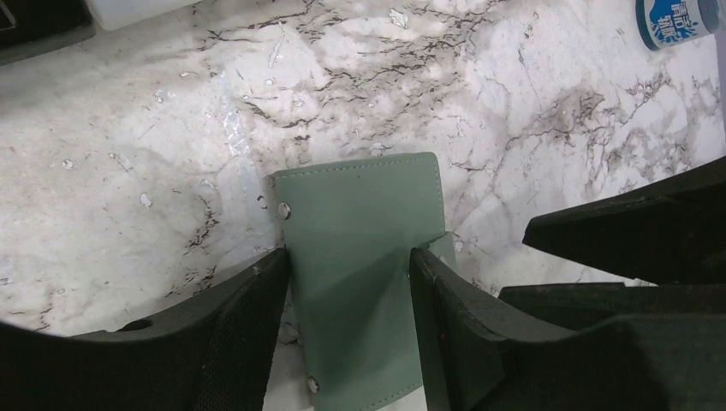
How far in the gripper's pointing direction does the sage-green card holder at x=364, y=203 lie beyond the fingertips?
Estimated 19 millimetres.
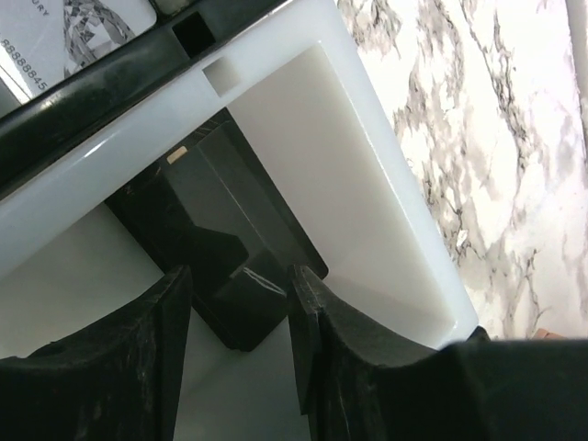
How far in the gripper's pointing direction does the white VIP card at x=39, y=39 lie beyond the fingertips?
Estimated 49 millimetres.
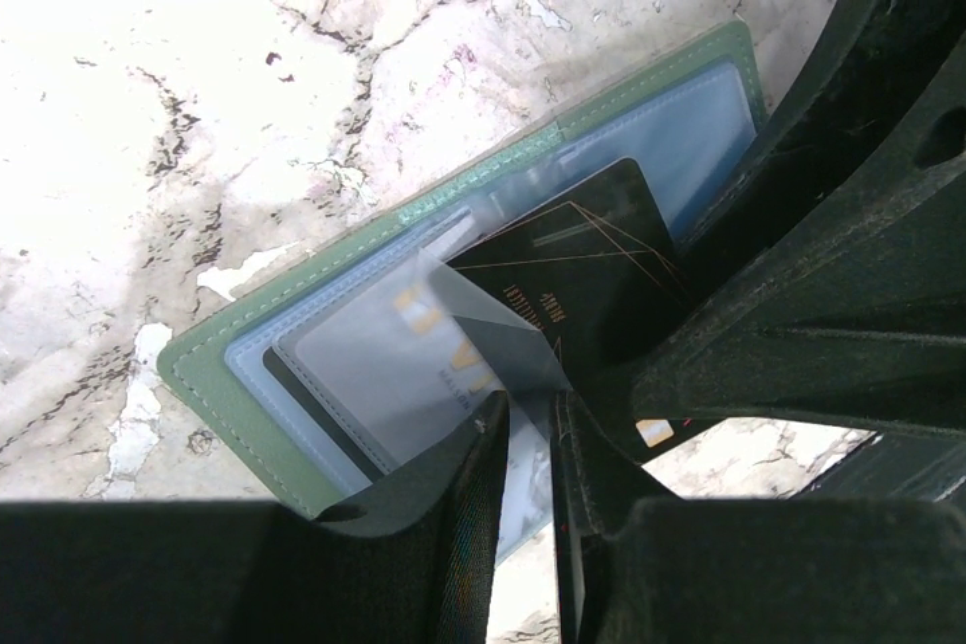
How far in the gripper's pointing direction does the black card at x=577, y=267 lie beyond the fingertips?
Estimated 21 millimetres.
